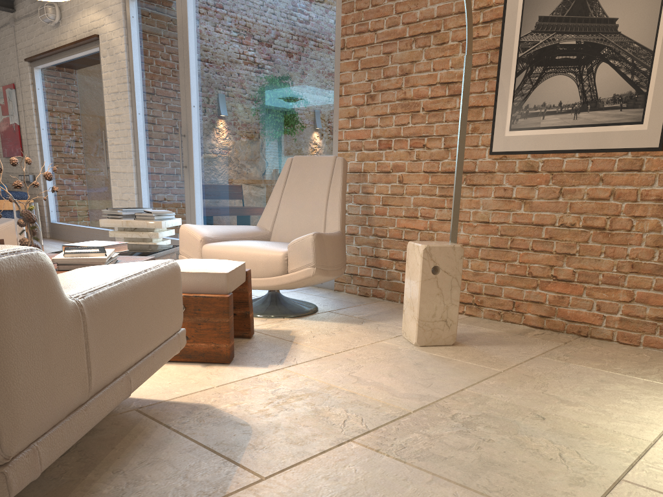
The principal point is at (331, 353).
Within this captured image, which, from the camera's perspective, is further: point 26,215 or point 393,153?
point 393,153

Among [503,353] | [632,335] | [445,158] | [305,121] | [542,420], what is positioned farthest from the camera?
[305,121]

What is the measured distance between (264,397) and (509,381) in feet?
3.42

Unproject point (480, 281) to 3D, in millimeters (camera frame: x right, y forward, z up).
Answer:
(936, 3554, 457)

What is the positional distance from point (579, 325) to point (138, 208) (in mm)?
3453

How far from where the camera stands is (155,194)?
609 centimetres

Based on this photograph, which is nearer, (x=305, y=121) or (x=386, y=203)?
(x=386, y=203)

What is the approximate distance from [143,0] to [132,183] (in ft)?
5.78

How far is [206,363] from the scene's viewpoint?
254cm

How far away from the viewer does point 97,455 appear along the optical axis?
1.65m

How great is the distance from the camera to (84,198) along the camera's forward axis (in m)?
7.24

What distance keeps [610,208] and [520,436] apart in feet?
5.69

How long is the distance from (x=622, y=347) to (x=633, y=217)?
0.68m

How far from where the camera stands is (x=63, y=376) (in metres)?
1.20

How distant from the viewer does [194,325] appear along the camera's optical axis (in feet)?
8.17

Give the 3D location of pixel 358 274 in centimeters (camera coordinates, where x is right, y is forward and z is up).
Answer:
(20, 423, 59)

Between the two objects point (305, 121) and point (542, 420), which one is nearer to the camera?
point (542, 420)

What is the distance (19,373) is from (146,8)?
5822 mm

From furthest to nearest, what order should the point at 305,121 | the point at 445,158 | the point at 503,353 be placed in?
the point at 305,121, the point at 445,158, the point at 503,353

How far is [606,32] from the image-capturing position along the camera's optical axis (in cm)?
281

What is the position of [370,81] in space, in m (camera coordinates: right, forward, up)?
(0.26, 3.84, 1.85)

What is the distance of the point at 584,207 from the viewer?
3.05 meters

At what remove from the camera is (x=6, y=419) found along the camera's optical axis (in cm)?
101
